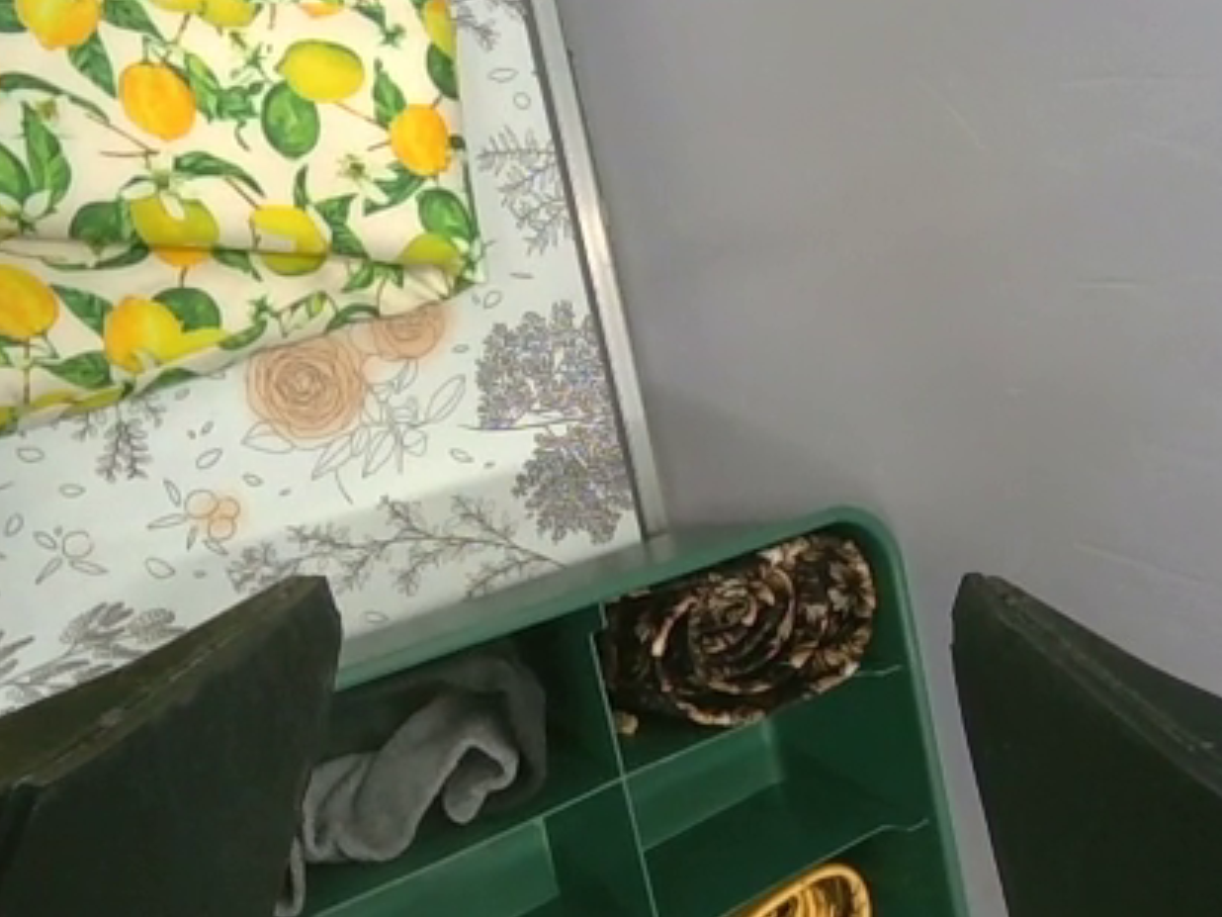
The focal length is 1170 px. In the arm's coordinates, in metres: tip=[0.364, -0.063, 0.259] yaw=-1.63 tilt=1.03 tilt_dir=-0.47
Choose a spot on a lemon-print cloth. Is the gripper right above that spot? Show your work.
Lemon-print cloth: at (84, 1)
Spot straight below the gripper: (191, 526)
Offset right in the picture ≈ -0.036 m
Offset up in the picture ≈ 0.149 m
Picture right, in the arm's axes = (cos(yaw), sin(yaw)) = (cos(-1.63), sin(-1.63)) = (-0.059, -0.998)
Picture up, in the arm's axes = (-sin(yaw), cos(yaw)) = (0.998, -0.059)
Move = offset right · picture right + offset up · picture up = -0.036 · (-0.059, -0.998) + 0.149 · (0.998, -0.059) = (0.151, 0.027) m
Target = tip + move = (0.364, -0.063) + (0.151, 0.027) = (0.515, -0.036) m
Distance to move = √(0.151² + 0.027²) = 0.153 m
Lined up (within 0.02 m)? 0.153 ≥ 0.02, so no
